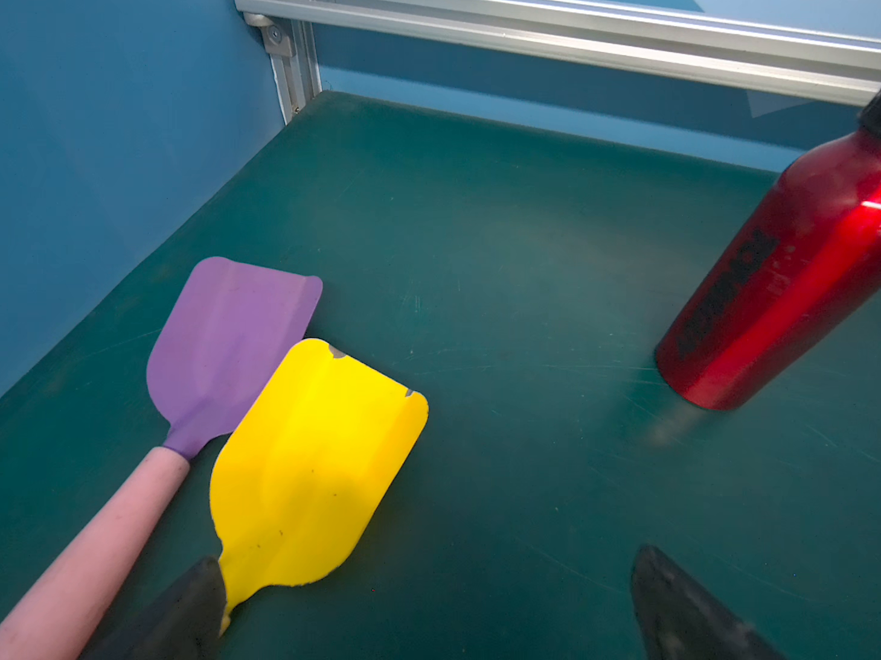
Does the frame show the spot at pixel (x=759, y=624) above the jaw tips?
no
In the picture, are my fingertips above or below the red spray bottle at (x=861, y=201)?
below
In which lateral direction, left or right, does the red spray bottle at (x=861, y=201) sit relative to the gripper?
right
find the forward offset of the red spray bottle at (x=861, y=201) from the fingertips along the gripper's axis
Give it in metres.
0.069
